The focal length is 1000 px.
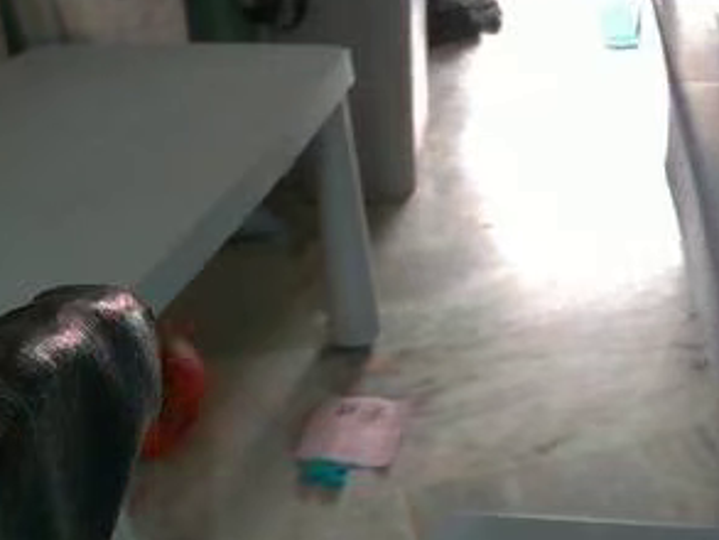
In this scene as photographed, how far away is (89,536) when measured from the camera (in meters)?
0.086

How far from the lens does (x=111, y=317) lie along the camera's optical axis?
9.9 centimetres

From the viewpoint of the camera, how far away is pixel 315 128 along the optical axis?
1154 mm

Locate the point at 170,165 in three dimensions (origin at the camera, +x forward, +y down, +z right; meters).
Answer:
(1.007, -0.104, -0.187)

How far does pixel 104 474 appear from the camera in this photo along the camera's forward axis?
0.294 ft

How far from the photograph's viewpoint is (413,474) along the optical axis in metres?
1.186

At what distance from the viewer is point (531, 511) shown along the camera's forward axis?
1120mm

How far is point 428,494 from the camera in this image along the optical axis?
1.156m

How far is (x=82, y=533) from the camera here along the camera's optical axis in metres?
0.083

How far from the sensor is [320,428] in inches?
49.99

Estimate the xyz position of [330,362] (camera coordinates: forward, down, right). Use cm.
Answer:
(138.7, 12.7, -3.9)

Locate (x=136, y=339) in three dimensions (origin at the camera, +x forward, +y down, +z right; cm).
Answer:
(10.2, 0.7, -2.2)
